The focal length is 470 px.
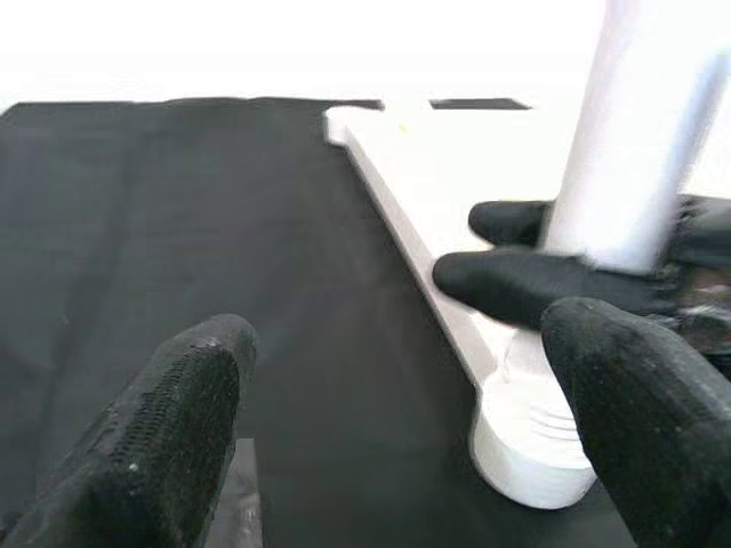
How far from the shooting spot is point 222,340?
8.4cm

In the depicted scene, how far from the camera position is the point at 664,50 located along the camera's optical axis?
0.118 meters

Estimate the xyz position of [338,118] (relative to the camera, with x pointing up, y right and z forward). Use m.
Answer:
(0.169, -0.033, 0.503)

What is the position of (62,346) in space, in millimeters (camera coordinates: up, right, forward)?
(-43, -184, 277)

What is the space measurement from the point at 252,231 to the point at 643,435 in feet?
1.169

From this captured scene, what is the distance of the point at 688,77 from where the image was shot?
0.120 metres

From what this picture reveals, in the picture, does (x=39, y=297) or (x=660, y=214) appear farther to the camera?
(x=39, y=297)

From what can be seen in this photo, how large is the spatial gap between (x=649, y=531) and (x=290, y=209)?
0.382m

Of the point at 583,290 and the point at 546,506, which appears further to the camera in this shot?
the point at 546,506

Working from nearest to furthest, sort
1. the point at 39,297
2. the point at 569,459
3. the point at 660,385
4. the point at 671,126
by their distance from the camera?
the point at 660,385 < the point at 671,126 < the point at 569,459 < the point at 39,297

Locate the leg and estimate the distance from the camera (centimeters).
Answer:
(640, 137), 12.7 centimeters

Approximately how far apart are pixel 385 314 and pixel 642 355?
0.850ft

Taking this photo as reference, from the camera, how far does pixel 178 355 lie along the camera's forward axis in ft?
0.251

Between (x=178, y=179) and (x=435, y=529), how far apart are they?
0.378 meters

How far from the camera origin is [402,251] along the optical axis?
0.379 m

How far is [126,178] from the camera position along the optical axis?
0.440 meters

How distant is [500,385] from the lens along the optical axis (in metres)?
0.210

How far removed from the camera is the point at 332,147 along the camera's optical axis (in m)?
0.515
